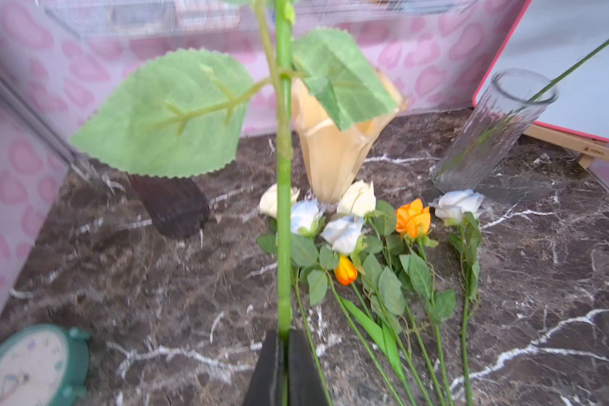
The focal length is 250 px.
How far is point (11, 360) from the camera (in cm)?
33.6
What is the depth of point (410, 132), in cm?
58.0
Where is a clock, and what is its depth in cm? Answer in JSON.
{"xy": [27, 387], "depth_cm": 31.7}
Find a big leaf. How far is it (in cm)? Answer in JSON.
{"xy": [136, 135], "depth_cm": 7.5}
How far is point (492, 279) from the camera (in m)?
0.39
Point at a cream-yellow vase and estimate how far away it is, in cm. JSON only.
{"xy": [335, 150], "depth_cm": 30.1}
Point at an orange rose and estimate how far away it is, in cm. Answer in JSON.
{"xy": [413, 215], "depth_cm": 40.8}
